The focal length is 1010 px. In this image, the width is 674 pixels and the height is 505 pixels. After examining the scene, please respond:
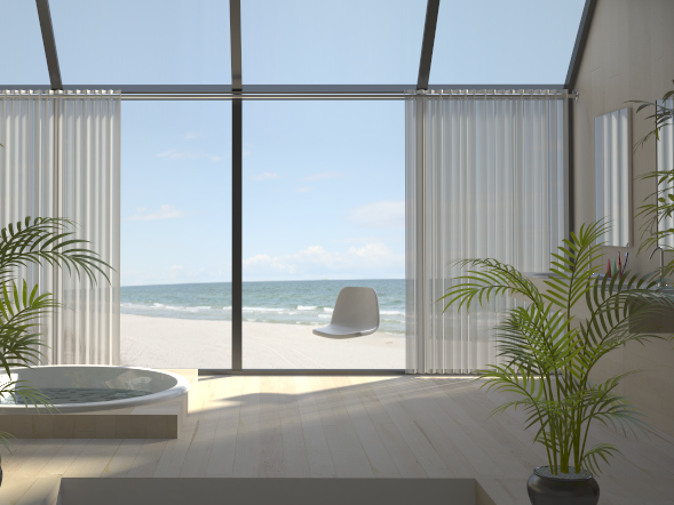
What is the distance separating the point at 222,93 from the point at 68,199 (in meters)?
1.38

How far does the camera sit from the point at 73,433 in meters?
5.27

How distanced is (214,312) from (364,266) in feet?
8.98

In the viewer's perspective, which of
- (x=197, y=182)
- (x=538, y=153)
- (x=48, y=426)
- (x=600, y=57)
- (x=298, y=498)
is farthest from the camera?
(x=197, y=182)

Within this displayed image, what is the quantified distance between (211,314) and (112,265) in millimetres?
10380

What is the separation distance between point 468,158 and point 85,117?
282 centimetres

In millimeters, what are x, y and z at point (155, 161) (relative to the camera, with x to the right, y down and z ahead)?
(-3159, -1578, 17364)

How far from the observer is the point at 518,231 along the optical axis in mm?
7543

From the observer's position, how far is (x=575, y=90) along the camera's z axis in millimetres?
7558

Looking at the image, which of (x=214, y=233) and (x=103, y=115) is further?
(x=214, y=233)

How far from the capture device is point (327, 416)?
5.98 m

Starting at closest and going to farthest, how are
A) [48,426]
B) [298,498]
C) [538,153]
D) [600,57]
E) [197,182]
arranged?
[298,498]
[48,426]
[600,57]
[538,153]
[197,182]

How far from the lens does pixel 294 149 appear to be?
58.2 ft

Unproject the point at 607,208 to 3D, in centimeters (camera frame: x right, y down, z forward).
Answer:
(178, -30, 685)

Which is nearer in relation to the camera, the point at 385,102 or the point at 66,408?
the point at 66,408

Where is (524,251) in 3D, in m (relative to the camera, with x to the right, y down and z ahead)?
(1.36, -0.01, 7.54)

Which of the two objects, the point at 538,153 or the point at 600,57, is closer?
the point at 600,57

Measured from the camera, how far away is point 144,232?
56.9 ft

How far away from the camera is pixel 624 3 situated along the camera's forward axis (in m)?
6.52

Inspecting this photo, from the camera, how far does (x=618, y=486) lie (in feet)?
14.8

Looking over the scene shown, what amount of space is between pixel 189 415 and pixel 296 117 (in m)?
12.2

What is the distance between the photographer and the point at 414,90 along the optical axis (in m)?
7.46

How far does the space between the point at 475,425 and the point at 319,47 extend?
12.8m
